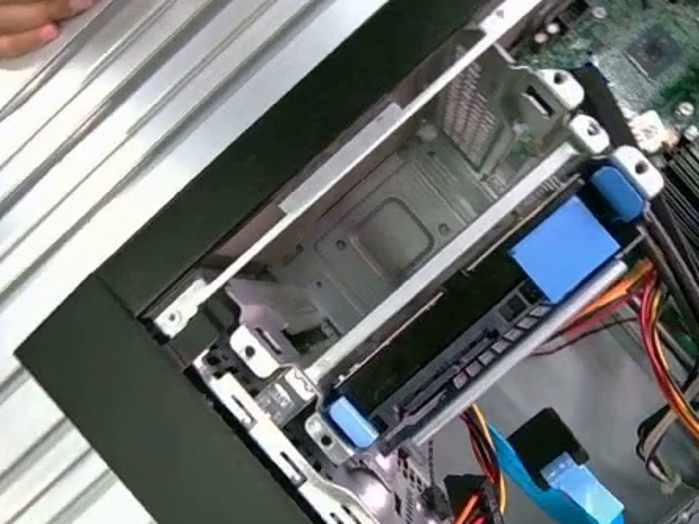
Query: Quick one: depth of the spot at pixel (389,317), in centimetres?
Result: About 19 centimetres.
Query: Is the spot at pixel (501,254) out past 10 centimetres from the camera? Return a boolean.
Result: True
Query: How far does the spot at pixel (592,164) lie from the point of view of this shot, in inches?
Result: Its depth is about 7 inches.
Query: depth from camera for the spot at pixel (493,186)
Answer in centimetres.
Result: Estimated at 33 centimetres.
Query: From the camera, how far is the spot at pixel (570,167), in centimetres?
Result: It's 19 centimetres away.
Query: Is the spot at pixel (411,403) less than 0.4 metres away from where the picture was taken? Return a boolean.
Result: True
